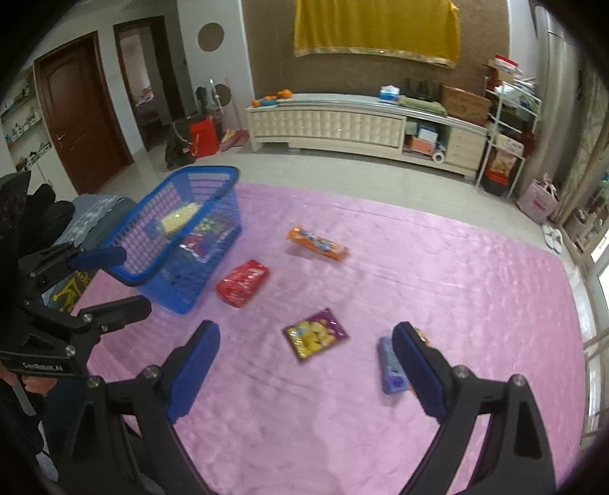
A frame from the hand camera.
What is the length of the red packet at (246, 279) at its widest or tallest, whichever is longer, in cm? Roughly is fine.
It measures roughly 8 cm.
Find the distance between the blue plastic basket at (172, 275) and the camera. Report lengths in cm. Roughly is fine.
I'd say 27 cm.
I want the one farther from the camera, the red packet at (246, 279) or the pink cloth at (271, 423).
The red packet is further.
